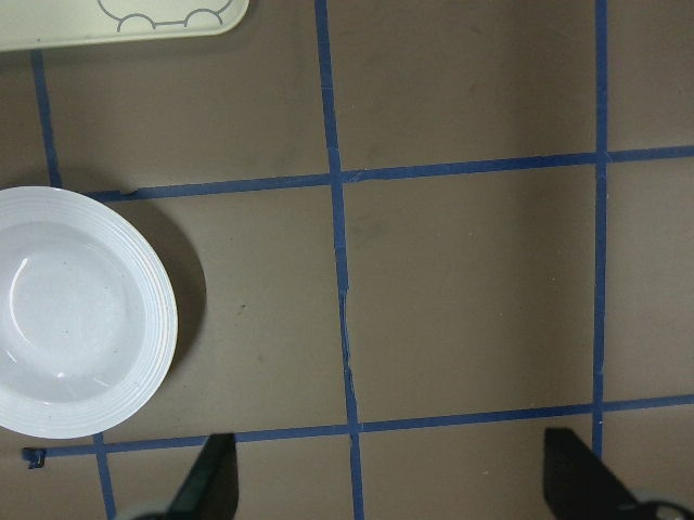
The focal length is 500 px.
Please give distance of point (535, 59) from point (30, 434). [mm] A rough figure will do.
556
How far off is point (671, 263) from point (648, 208), in mm? A rough figure will do.
59
Depth of point (535, 59) from the viewer, in mm? A rough figure will do.
434
What's the camera's distance to point (648, 208), in mm? A rough figure will do.
459
Depth estimate for point (387, 194), please. [mm] A rough figure will do.
451
